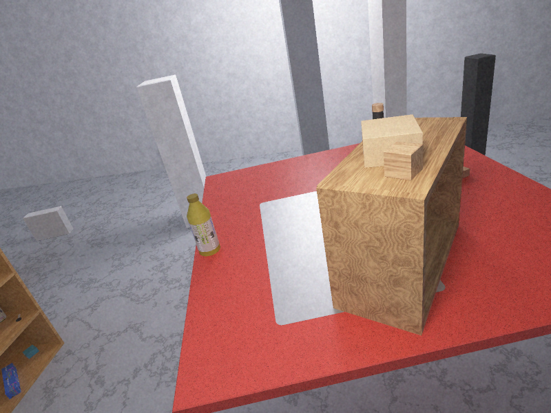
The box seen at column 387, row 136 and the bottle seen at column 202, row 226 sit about 55 centimeters from each other.
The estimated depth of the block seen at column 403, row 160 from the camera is 57 centimeters.
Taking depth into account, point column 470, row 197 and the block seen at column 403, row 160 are 58 centimeters apart.
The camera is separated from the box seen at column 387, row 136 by 61 centimeters.
